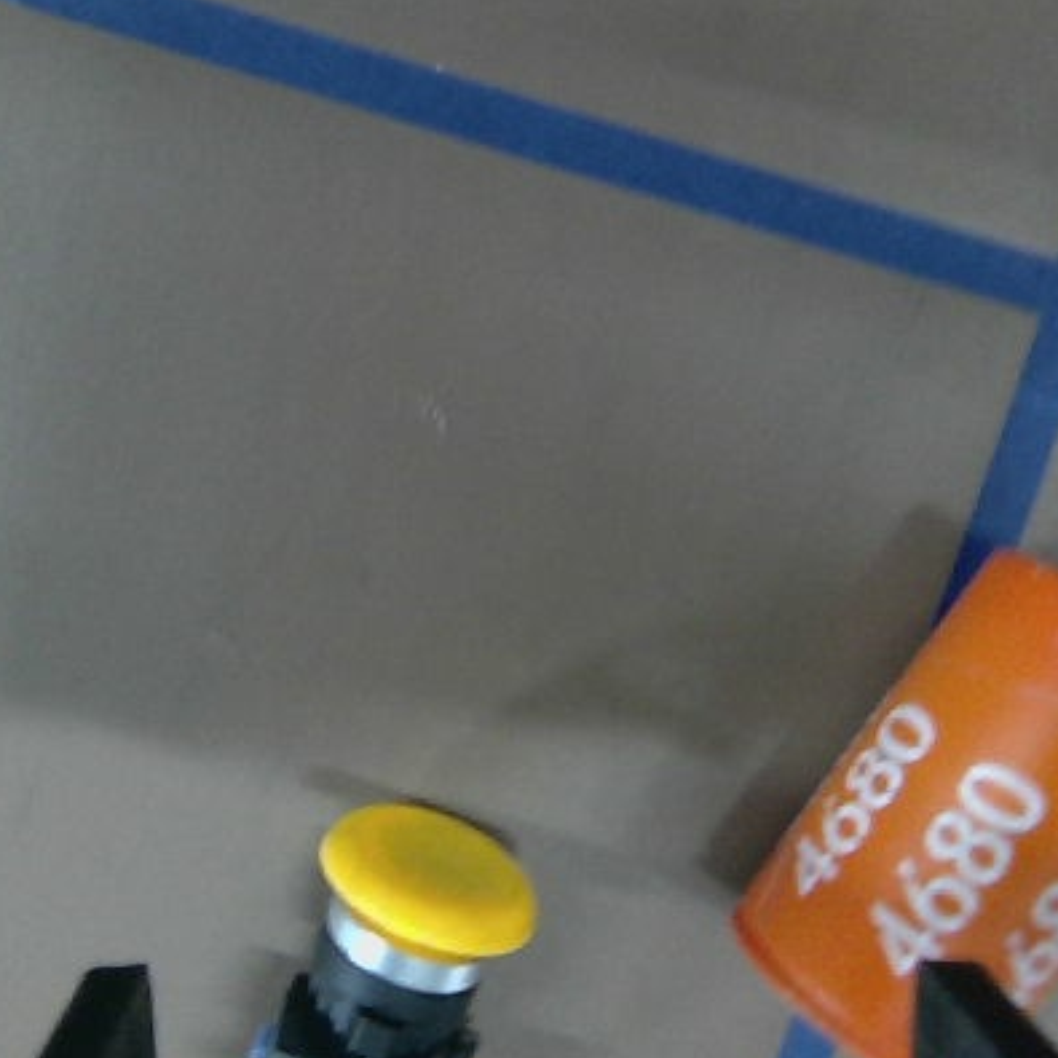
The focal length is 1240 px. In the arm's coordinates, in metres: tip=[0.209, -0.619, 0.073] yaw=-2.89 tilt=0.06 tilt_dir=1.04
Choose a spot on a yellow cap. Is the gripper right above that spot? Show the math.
Yellow cap: at (421, 877)
Where the gripper would land: (526, 789)
Error right in the picture ≈ -0.018 m
Error up in the picture ≈ -0.005 m
Picture right, in the arm's axes = (cos(yaw), sin(yaw)) = (cos(-2.89), sin(-2.89)) = (-0.969, -0.249)
Picture up, in the arm's axes = (-sin(yaw), cos(yaw)) = (0.249, -0.969)
Move = error right × picture right + error up × picture up = -0.018 × (-0.969, -0.249) + (-0.005) × (0.249, -0.969) = (0.016, 0.009) m
Goal = tip + move = (0.209, -0.619) + (0.016, 0.009) = (0.225, -0.610) m
Length of the move = √(0.016² + 0.009²) = 0.018 m
Lined up (within 0.02 m)? 0.018 < 0.02, so yes
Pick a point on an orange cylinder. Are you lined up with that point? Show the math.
Orange cylinder: at (1053, 732)
Where the gripper would land: (526, 789)
Error right in the picture ≈ 0.078 m
Error up in the picture ≈ 0.024 m
Picture right, in the arm's axes = (cos(yaw), sin(yaw)) = (cos(-2.89), sin(-2.89)) = (-0.969, -0.249)
Picture up, in the arm's axes = (-sin(yaw), cos(yaw)) = (0.249, -0.969)
Move = error right × picture right + error up × picture up = 0.078 × (-0.969, -0.249) + 0.024 × (0.249, -0.969) = (-0.070, -0.043) m
Goal = tip + move = (0.209, -0.619) + (-0.070, -0.043) = (0.139, -0.662) m
Length of the move = √((-0.070)² + (-0.043)²) = 0.082 m
Lined up (within 0.02 m)? 0.082 ≥ 0.02, so no
